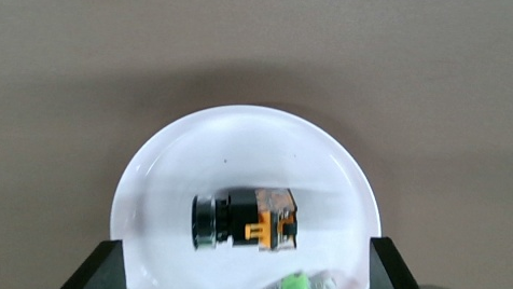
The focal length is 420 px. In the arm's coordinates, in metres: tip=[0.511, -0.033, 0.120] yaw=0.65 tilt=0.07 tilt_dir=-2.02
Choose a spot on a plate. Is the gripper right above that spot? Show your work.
Plate: at (158, 189)
Where the gripper would land: (268, 153)
Error right in the picture ≈ -0.079 m
Error up in the picture ≈ -0.026 m
Picture right, in the arm's axes = (cos(yaw), sin(yaw)) = (cos(0.65), sin(0.65)) = (0.796, 0.605)
Picture up, in the arm's axes = (-sin(yaw), cos(yaw)) = (-0.605, 0.796)
Move = error right * picture right + error up * picture up = -0.079 * (0.796, 0.605) + (-0.026) * (-0.605, 0.796) = (-0.047, -0.068) m
Target = tip + move = (0.511, -0.033) + (-0.047, -0.068) = (0.464, -0.101) m
Distance to move = sqrt((-0.047)^2 + (-0.068)^2) = 0.083 m
Lined up (within 0.02 m)? 0.083 >= 0.02, so no
